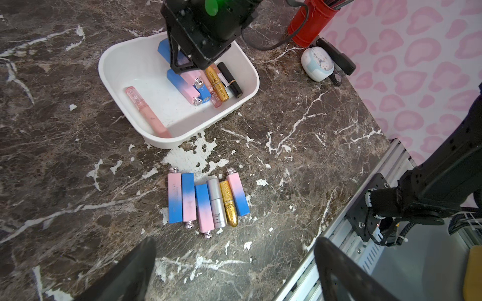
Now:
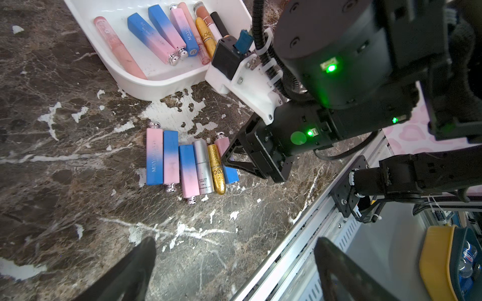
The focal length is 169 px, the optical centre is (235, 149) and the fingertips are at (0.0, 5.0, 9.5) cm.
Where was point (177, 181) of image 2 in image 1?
[194, 218]
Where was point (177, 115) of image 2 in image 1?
[193, 156]
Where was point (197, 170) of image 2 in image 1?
[211, 207]
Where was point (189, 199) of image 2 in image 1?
[205, 234]
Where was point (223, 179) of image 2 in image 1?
[235, 212]
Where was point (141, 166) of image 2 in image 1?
[164, 206]
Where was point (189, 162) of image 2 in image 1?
[204, 199]
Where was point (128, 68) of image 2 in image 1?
[151, 125]
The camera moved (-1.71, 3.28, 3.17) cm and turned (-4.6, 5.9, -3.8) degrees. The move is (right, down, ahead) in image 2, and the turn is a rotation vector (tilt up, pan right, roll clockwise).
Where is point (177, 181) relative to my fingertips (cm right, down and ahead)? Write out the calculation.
In image 1: (194, 218)
Lens distortion: small, but non-square pixels can throw off triangulation
Depth by eye ~ 22.6 cm
Right of the camera ~ -7.8 cm
Down from the camera ~ 4.0 cm
Offset = (right, down, depth) - fingertips = (-7.8, 4.0, 22.6) - (0.0, 5.0, 9.5) = (-7.8, -1.0, 13.1) cm
Would closing now pinch that exact spot? no
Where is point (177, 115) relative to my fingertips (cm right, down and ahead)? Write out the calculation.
In image 1: (193, 156)
Lens distortion: small, but non-square pixels can throw off triangulation
Depth by eye ~ 26.7 cm
Right of the camera ~ -9.1 cm
Down from the camera ~ -5.1 cm
Offset = (right, down, depth) - fingertips = (-9.1, -5.1, 26.7) - (0.0, 5.0, 9.5) = (-9.1, -10.1, 17.2) cm
Would closing now pinch that exact spot? no
